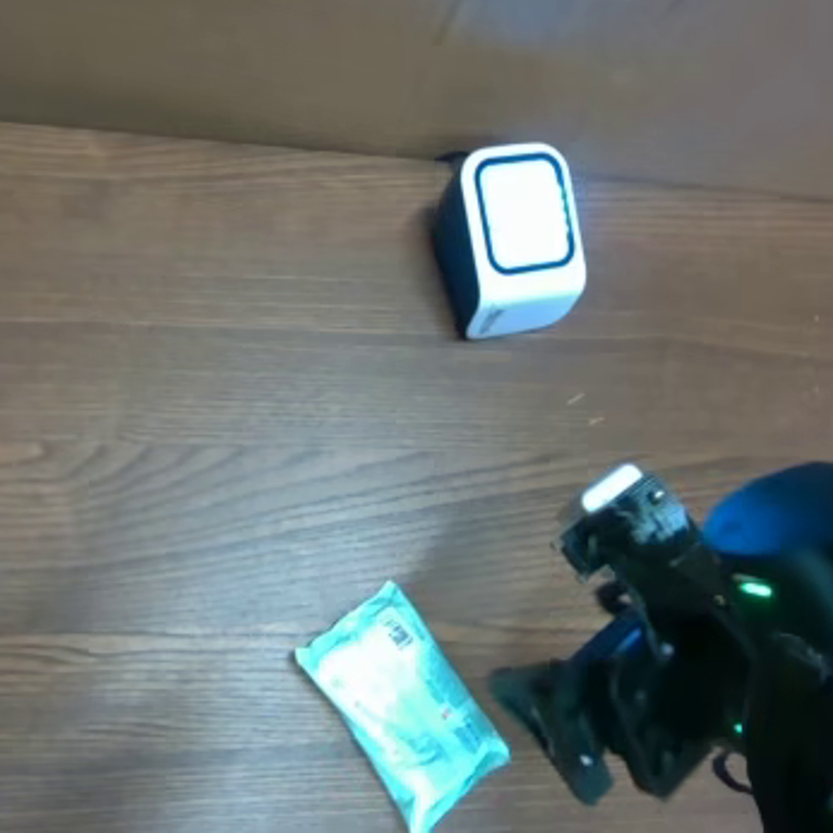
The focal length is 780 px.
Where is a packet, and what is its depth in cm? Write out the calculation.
Location: (375, 663)
Edge pixels: (357, 740), (455, 674)
Size in the image = sqrt((455 - 357)^2 + (740 - 674)^2) = 118 px
Physical size ≈ 7.7 cm
Distance = focal length * physical size / size in the image = 780 * 7.7 / 118 = 50.9 cm
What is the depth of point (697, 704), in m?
0.34
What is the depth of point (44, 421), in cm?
52.2
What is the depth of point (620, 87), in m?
0.59
